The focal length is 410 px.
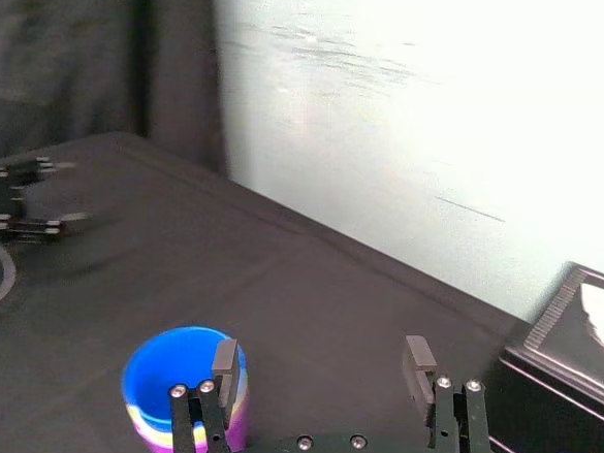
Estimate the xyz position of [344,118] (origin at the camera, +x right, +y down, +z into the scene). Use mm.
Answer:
(82, -212, 795)

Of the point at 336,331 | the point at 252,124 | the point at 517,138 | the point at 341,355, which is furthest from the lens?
the point at 252,124

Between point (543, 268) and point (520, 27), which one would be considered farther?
point (543, 268)

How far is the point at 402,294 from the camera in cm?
43.3

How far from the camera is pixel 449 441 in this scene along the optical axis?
0.445ft

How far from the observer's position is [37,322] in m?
0.396

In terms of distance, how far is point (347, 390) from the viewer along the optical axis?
0.334 metres

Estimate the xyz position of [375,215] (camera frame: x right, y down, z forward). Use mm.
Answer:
(149, -23, 832)

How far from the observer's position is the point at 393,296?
43.0 centimetres

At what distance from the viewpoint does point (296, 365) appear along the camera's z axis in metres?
0.355

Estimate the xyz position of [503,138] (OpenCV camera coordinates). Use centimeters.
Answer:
(29.5, -12.9, 59.9)

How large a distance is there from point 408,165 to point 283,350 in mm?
474

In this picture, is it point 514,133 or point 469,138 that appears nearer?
point 514,133

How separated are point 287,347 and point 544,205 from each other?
450 mm

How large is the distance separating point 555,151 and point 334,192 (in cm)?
43.8

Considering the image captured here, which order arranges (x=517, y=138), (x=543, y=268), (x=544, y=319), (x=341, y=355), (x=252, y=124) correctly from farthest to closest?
(x=252, y=124), (x=543, y=268), (x=517, y=138), (x=341, y=355), (x=544, y=319)

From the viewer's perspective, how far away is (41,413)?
0.314m

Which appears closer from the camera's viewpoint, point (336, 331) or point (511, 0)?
point (336, 331)

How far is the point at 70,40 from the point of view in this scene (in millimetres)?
728

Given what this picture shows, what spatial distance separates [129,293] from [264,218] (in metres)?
0.205

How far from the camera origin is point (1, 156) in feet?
2.422

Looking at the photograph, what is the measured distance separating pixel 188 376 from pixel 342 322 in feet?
0.565

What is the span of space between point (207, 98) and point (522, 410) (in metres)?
0.811
